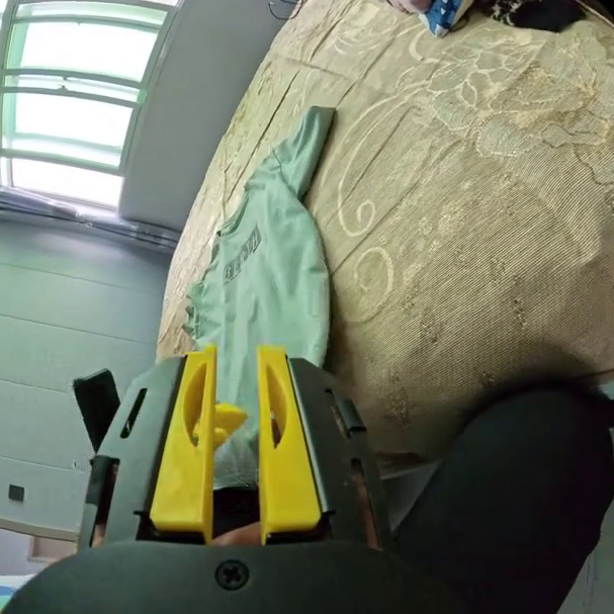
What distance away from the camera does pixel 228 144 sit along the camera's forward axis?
1.287m

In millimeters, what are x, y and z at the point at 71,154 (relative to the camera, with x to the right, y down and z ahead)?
(-1985, -1537, 1804)

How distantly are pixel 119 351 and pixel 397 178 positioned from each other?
89.18 inches

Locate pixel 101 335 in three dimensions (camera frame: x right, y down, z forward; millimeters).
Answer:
(-1629, 169, 1850)

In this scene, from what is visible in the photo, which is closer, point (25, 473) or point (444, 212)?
point (444, 212)

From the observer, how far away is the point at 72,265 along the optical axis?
1994 millimetres

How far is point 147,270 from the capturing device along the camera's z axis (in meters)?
2.464

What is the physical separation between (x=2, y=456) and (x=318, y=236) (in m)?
2.242

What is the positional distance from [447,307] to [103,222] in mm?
2978

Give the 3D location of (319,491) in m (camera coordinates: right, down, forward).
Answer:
(0.005, 0.045, 0.061)

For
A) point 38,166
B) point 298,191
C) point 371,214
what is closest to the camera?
point 371,214

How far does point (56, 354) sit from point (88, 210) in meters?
1.524

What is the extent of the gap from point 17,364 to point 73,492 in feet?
3.435

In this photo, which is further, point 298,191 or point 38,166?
point 38,166

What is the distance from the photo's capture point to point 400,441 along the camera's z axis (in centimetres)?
24.7

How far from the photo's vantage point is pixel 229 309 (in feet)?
2.077

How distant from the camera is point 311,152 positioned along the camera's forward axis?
47.1 centimetres

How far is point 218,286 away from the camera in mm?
747

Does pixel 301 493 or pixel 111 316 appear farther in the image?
pixel 111 316

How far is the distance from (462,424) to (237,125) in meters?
1.488

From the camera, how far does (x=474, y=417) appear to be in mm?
205

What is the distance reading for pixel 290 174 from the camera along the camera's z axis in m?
0.513

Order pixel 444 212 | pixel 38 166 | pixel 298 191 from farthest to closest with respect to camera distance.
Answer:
pixel 38 166, pixel 298 191, pixel 444 212
